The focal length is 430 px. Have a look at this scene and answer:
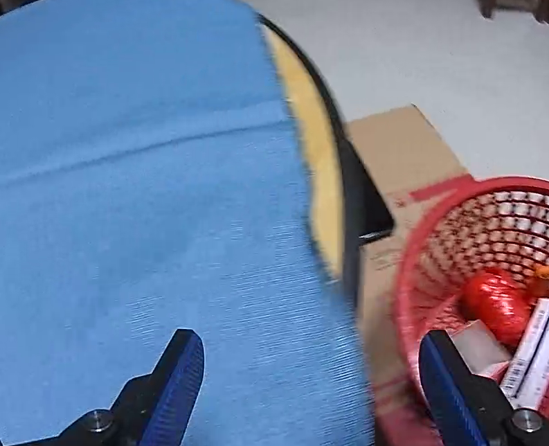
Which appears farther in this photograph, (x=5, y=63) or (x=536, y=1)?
(x=536, y=1)

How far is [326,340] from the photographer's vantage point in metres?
0.20

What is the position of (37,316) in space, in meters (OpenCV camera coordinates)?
(-0.146, 0.056, 0.228)

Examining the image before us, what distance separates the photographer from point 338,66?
1283 millimetres

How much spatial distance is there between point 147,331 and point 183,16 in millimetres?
344

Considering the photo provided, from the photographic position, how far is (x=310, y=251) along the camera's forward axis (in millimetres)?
232

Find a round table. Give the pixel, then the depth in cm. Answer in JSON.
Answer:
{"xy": [309, 114], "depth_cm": 29.7}

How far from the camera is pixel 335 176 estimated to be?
261 millimetres

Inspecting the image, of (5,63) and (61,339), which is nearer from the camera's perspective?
(61,339)

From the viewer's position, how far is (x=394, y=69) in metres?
1.25

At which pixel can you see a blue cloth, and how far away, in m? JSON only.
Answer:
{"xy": [102, 142], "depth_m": 0.308}

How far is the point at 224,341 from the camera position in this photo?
20.8cm

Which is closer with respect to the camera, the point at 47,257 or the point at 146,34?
the point at 47,257

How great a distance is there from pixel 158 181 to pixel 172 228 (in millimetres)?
42

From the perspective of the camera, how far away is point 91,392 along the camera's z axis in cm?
19.9

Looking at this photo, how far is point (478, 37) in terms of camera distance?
1.34m

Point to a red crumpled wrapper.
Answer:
(496,301)

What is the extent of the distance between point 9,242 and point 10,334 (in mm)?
73

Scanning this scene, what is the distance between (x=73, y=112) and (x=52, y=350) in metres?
0.22

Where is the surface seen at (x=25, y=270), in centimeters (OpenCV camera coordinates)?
(-16.7, 3.1, 24.8)
